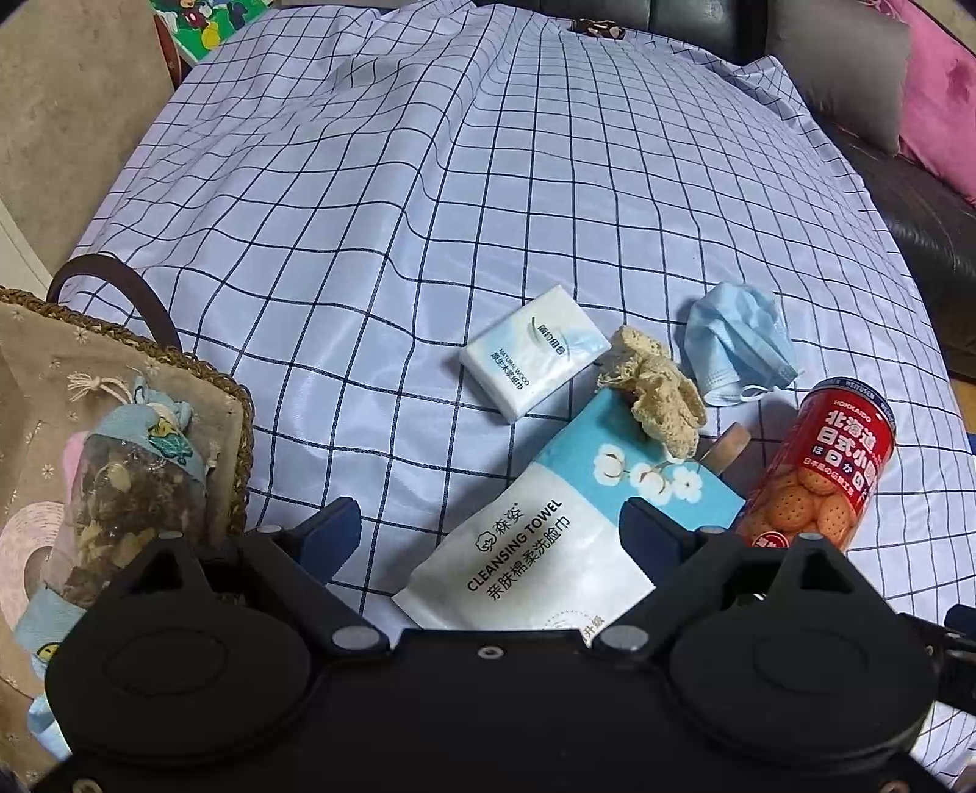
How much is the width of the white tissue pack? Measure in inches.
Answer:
2.0 inches
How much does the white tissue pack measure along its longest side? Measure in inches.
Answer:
3.0 inches
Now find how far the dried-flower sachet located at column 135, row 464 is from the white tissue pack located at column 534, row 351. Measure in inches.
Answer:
8.0 inches
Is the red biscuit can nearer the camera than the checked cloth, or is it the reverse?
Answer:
the red biscuit can
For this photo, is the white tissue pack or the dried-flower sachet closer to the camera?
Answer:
the dried-flower sachet
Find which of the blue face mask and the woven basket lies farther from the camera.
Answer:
the blue face mask
